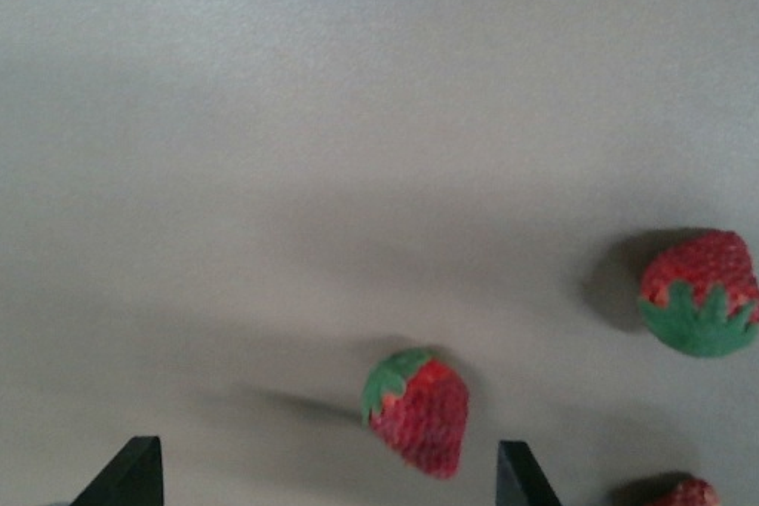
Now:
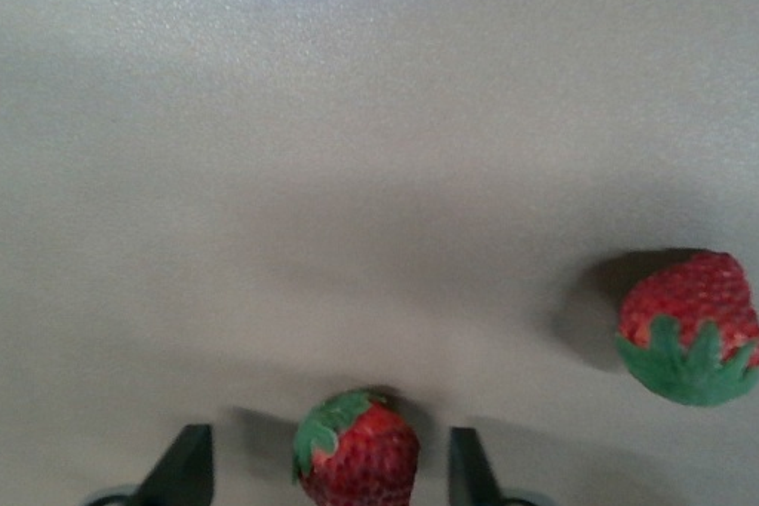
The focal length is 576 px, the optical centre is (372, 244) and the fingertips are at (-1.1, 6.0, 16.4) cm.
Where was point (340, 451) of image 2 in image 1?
[408, 394]
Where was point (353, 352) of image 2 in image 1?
[406, 318]
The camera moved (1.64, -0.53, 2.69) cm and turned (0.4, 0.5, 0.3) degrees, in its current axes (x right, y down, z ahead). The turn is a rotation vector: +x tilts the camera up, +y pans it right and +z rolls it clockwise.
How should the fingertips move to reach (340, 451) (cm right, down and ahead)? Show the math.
Same point in image 1: (408, 394)
Lens distortion: small
Corrected for the turn = (408, 394) rotated by (-0.4, -0.5, -0.3) degrees = (404, 398)
Parallax in x = 404 − 340 = 64 px
Pixels from centre = 404 − 372 = 32 px
Depth = (focal length × move right − pixels from centre × move ahead) ÷ parallax = (576 × 1.64 − 32 × 2.69) ÷ 64 = (944.64 − 86.08) ÷ 64 = 858.56 ÷ 64 = 13.4 cm
Right of the camera = (x − centre x) × depth ÷ focal length = (340 − 372) × 13.4 ÷ 576 = -0.7 cm
Down from the camera = (y − centre y) × depth ÷ focal length = (451 − 244) × 13.4 ÷ 576 = 4.8 cm
Offset = (right, down, depth) − fingertips = (-0.7, 4.8, 13.4) − (-1.1, 6.0, 16.4) = (0.4, -1.2, -3.0) cm
Between the fingers? maybe
